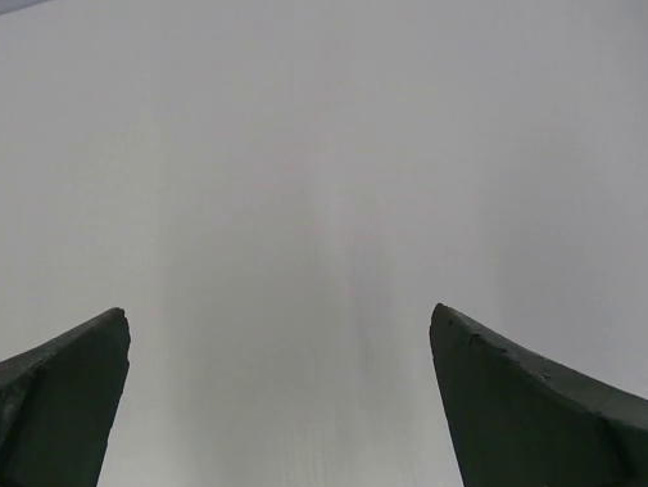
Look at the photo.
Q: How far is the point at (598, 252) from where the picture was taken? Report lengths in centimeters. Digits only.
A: 33
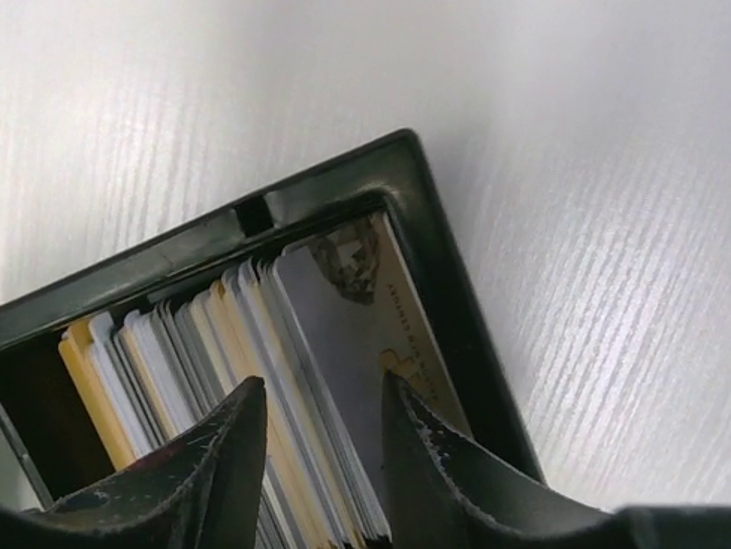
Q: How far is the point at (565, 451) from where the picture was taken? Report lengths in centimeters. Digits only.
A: 19
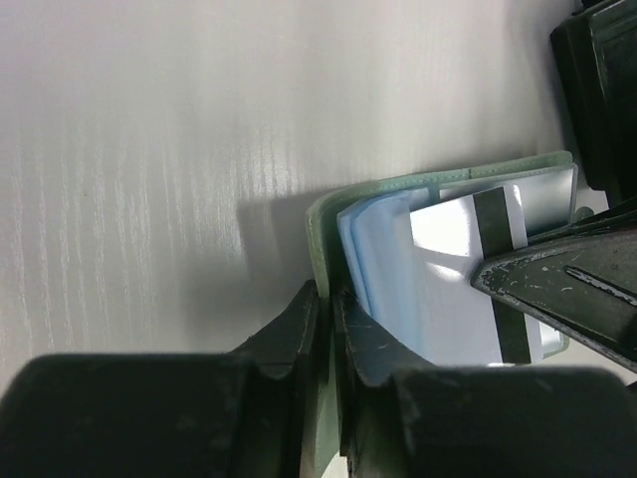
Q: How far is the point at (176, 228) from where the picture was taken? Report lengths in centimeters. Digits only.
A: 12
